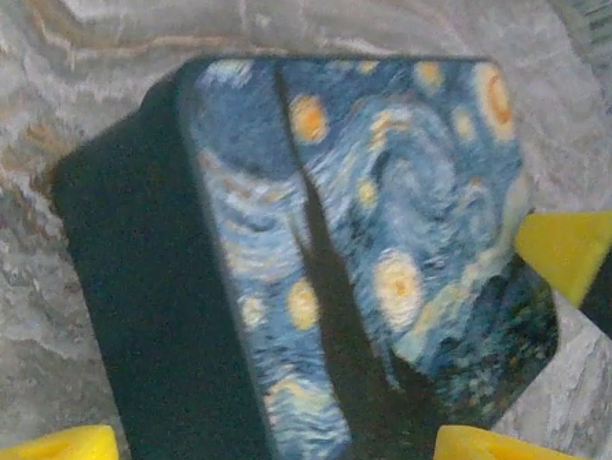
Q: Find the real distance, not the image one, between the surface at <303, 274> and the surface at <256, 419>.
A. 21 mm
B. 35 mm
C. 13 mm
D. 59 mm
A: B.
Q: Looking at this photo, what's the depth of the surface at <256, 419>?
A. 53 mm
B. 255 mm
C. 117 mm
A: C.
Q: If I'm looking through this camera, how far away is the surface at <180, 134>?
A. 24 mm
B. 52 mm
C. 114 mm
D. 11 mm
A: C.
Q: What's the distance to the surface at <303, 274> from the camera position?
A. 86 mm
B. 131 mm
A: B.
Q: What's the z-distance of the box near <372, 280> from the camera?
A. 254 mm
B. 731 mm
C. 149 mm
D. 431 mm
A: C.
Q: Which one is deeper in the image, the surface at <145, 86> or the surface at <332, 245>?
A. the surface at <145, 86>
B. the surface at <332, 245>
A: A.
